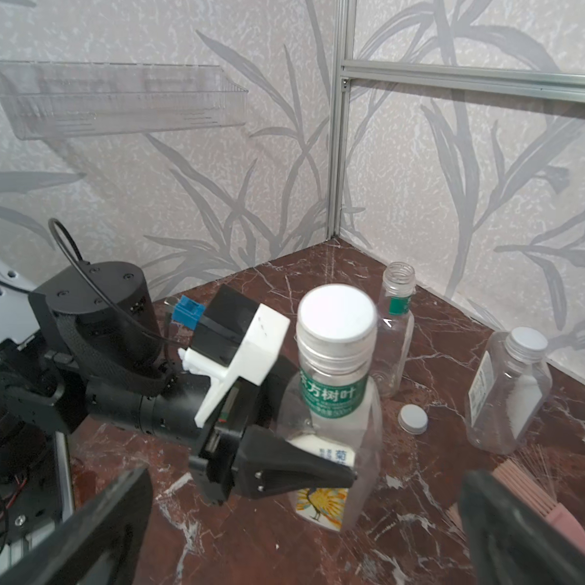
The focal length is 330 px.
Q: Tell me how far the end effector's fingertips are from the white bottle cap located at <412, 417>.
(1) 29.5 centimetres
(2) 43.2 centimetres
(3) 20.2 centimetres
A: 2
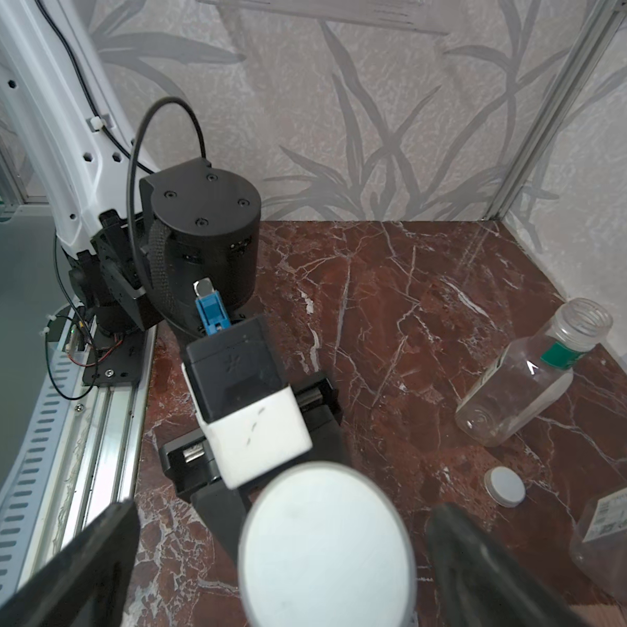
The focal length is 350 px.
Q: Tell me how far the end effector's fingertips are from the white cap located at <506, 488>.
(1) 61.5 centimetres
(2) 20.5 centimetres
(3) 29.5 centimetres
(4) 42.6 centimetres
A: 4
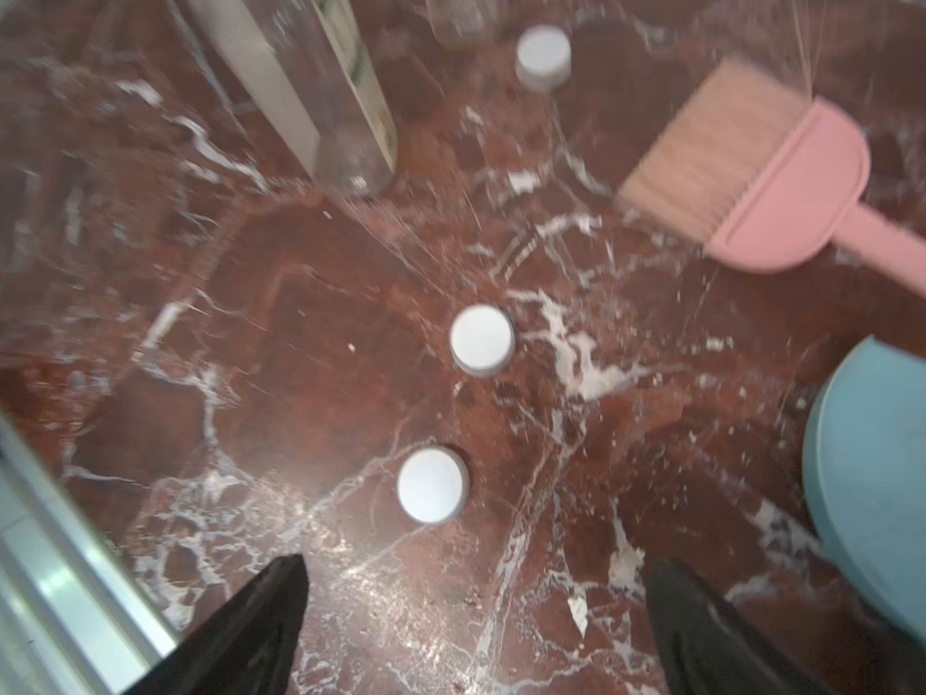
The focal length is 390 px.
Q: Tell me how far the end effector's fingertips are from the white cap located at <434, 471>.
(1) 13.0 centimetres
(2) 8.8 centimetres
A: 1
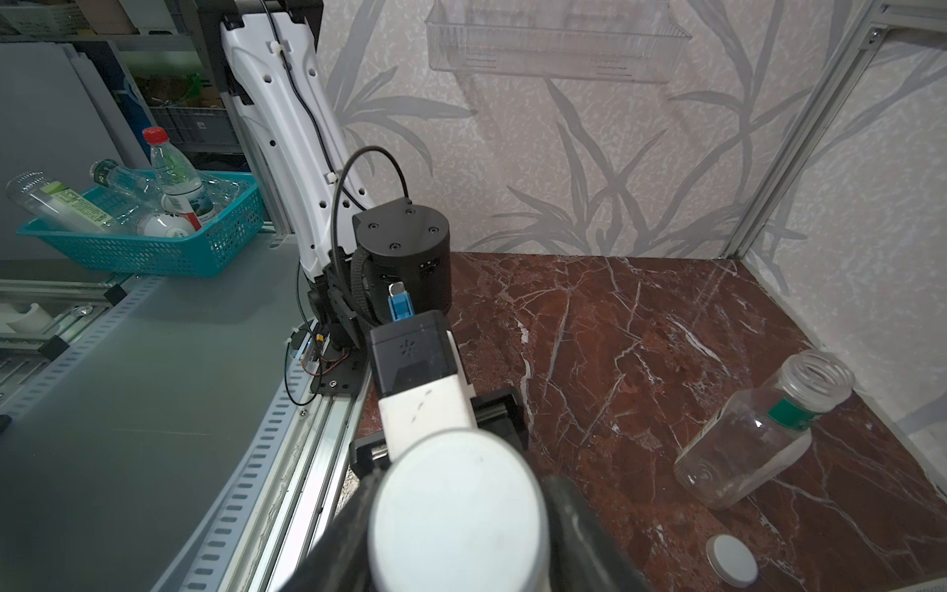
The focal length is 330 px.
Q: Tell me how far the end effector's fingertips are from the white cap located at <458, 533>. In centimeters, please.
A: 2.5 centimetres.
